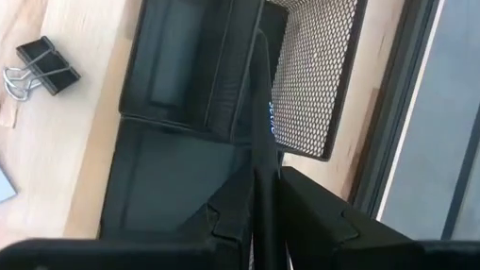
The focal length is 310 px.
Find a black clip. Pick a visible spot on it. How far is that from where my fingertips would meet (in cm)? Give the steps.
Where the fingertips would meet: pixel (266, 175), depth ≈ 10.9 cm
Black clip: pixel (46, 71), depth ≈ 19.0 cm
Ahead = object depth - fingertip depth = 19.0 - 10.9 = 8.1 cm
Right of the fingertips ≈ -12.9 cm
Down from the fingertips ≈ -5.1 cm
Distance = sqrt(ahead^2 + right^2 + down^2) = sqrt(8.1^2 + (-12.9)^2 + (-5.1)^2) = 16.1 cm
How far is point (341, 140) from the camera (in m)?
0.276
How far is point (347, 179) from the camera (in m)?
0.282
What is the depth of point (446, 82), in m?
1.470
